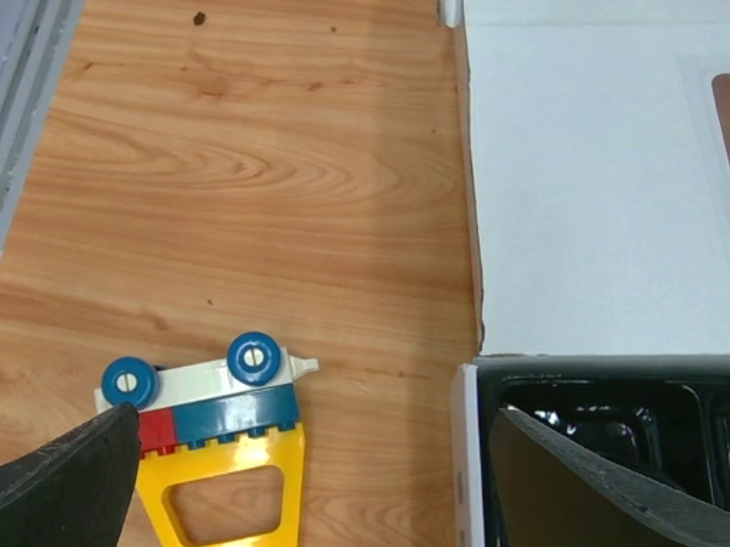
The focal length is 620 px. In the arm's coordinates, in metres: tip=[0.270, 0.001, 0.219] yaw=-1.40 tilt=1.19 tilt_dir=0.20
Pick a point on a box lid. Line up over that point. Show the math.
Box lid: at (614, 268)
Where the gripper would land: (334, 490)
Gap right in the image ~ 0.143 m
Gap up in the image ~ 0.107 m
Image right, in the arm's axes = (cos(yaw), sin(yaw)) = (cos(-1.40), sin(-1.40)) = (0.170, -0.985)
Image up, in the arm's axes = (-sin(yaw), cos(yaw)) = (0.985, 0.170)
Move = gap right * image right + gap up * image up = 0.143 * (0.170, -0.985) + 0.107 * (0.985, 0.170) = (0.130, -0.123) m
Goal = tip + move = (0.270, 0.001) + (0.130, -0.123) = (0.400, -0.122) m
Length of the move = sqrt(0.130**2 + (-0.123)**2) = 0.179 m
Lined up to begin with (within 0.02 m)? 0.179 >= 0.02, so no
